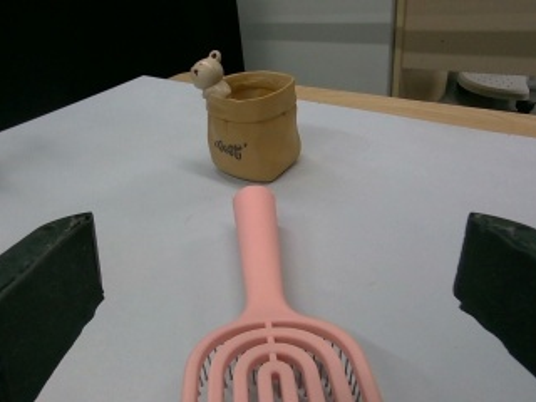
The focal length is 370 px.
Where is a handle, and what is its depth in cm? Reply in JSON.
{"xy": [253, 203], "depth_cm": 23.7}
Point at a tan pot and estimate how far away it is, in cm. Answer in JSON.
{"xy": [253, 133], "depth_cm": 29.2}
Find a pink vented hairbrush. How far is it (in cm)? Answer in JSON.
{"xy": [280, 355], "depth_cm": 15.0}
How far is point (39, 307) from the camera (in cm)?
6.7
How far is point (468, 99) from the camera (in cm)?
175.2
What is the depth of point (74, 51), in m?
1.023
